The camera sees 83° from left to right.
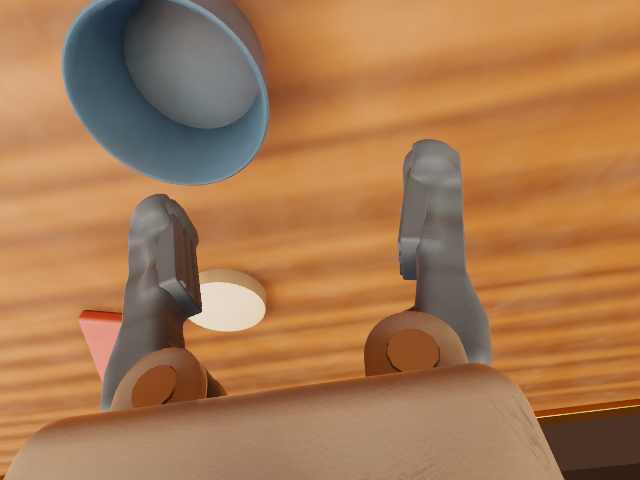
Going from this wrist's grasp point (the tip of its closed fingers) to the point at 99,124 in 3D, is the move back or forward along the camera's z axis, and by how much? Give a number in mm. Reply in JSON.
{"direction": "forward", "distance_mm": 37}

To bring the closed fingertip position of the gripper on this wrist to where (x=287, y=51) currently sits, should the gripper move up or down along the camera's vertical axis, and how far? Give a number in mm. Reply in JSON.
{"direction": "up", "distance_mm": 82}

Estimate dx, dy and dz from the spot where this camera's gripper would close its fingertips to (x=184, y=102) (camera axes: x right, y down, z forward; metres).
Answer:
(-0.064, -0.058, 0.072)

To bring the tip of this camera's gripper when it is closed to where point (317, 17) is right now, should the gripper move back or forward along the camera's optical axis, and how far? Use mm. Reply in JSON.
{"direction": "forward", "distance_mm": 55}

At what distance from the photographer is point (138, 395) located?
69 mm

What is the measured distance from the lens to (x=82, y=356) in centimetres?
38.3

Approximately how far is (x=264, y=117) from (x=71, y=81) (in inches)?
2.98

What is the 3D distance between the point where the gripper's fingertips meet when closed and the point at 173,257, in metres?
0.044

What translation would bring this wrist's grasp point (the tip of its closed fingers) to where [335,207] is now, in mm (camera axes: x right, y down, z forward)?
(20, -8, 138)

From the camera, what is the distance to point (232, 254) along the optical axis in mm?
288

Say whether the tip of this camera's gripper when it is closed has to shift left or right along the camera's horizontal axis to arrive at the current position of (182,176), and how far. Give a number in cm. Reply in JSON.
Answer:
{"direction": "left", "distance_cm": 5.9}

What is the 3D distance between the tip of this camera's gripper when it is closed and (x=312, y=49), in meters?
0.106

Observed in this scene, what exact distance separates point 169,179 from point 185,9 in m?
0.078

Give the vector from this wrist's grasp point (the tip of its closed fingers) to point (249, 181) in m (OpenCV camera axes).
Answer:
(-0.038, -0.023, 0.119)

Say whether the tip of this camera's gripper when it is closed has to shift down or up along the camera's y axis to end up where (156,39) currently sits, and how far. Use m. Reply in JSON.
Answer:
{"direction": "up", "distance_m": 0.080}

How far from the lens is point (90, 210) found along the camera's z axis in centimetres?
25.1

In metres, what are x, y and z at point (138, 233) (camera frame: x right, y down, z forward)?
(-0.055, -0.002, 0.108)

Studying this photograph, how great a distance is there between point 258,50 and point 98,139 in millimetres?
80

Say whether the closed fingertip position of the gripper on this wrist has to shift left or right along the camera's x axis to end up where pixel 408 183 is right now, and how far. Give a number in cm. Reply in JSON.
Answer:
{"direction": "right", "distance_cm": 3.4}

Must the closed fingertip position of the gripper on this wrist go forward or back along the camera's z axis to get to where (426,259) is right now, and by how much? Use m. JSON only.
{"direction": "back", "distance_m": 0.040}
